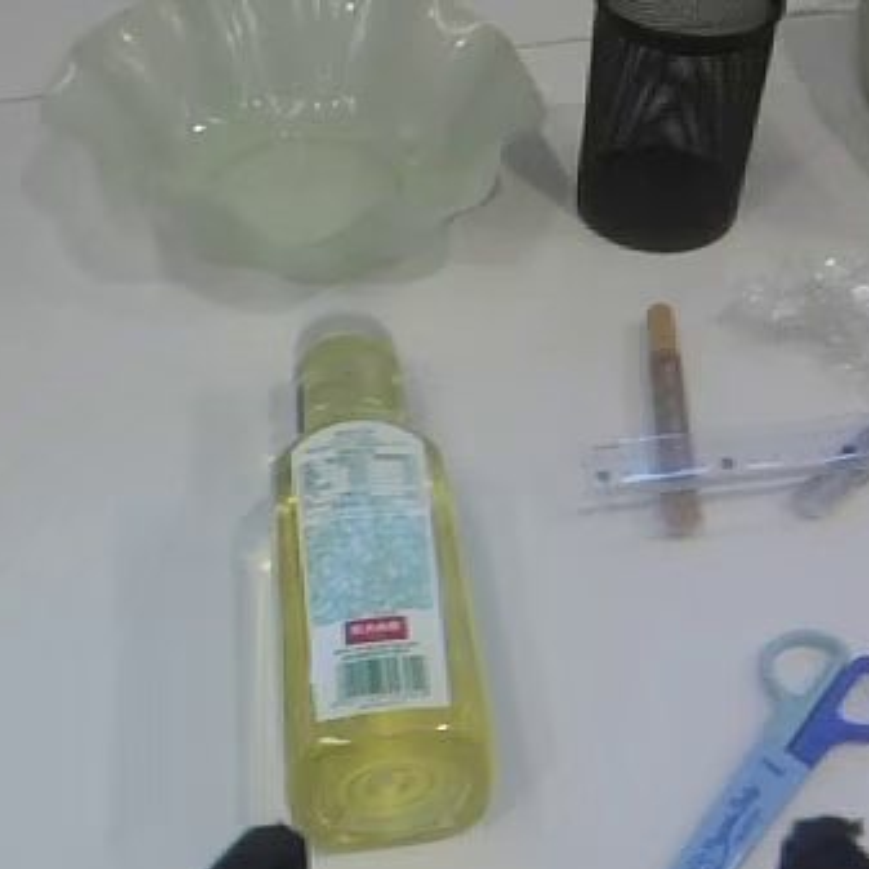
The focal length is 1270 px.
Numbering the items starting from the image's left edge, which gets number 1, the blue scissors or the bottle at 380,669?
=> the bottle
To slip past the blue scissors without contact, should the gripper travel along the right or left part of the frame?
=> left
